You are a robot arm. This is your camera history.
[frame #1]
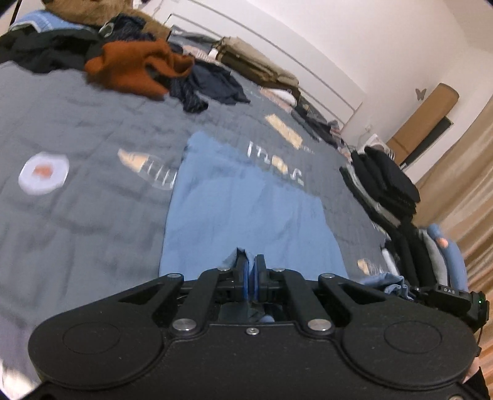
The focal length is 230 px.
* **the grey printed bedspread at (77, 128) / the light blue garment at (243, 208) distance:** 30 centimetres
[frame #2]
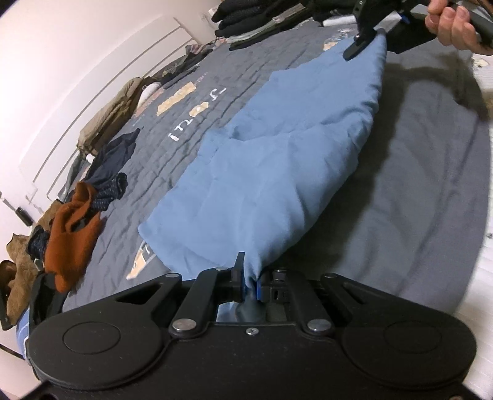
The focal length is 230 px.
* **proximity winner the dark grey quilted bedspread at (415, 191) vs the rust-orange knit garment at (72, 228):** the dark grey quilted bedspread
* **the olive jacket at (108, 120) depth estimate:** 113 centimetres
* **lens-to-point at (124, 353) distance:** 4 centimetres
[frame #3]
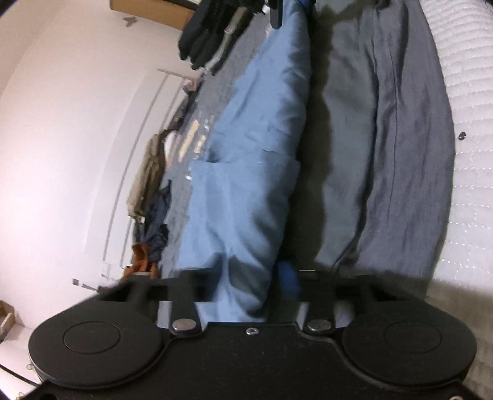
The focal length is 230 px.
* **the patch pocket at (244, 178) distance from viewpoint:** 17 centimetres
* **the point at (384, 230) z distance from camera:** 11 centimetres
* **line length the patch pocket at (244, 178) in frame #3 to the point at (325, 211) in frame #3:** 6 centimetres
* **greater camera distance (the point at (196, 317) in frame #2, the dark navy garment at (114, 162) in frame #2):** the dark navy garment at (114, 162) in frame #2
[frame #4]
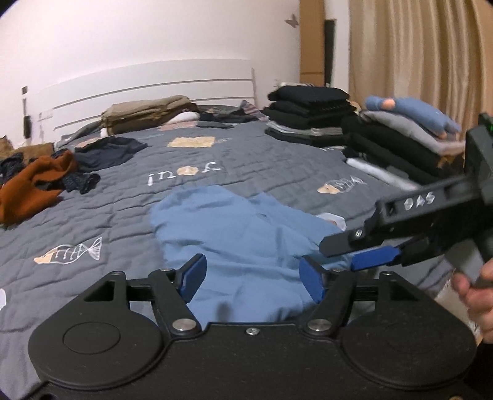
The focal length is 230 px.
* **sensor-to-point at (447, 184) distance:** 11 centimetres
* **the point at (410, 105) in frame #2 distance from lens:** 20 centimetres
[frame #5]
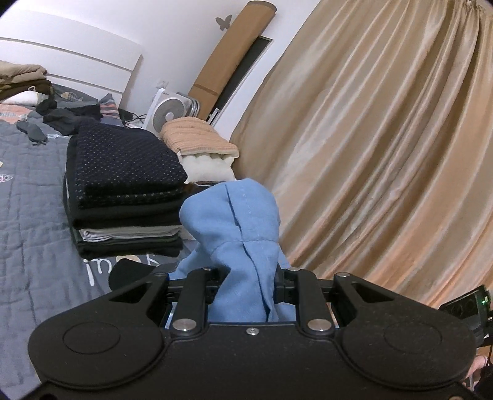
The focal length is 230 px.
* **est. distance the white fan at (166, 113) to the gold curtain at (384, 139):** 130 centimetres
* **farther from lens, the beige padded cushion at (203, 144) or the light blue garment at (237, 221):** the beige padded cushion
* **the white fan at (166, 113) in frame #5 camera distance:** 137 centimetres
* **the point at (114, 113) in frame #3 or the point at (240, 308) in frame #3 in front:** the point at (240, 308) in frame #3
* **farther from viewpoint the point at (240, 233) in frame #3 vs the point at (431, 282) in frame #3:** the point at (240, 233) in frame #3
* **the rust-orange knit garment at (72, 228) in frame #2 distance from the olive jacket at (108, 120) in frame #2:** 100 centimetres
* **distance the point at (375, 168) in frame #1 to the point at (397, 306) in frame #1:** 95 centimetres
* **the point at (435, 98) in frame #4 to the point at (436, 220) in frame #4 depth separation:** 83 centimetres
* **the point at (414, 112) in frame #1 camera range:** 182 centimetres
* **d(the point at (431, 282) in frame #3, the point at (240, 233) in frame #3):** 12 centimetres
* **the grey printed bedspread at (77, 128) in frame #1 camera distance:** 26 centimetres
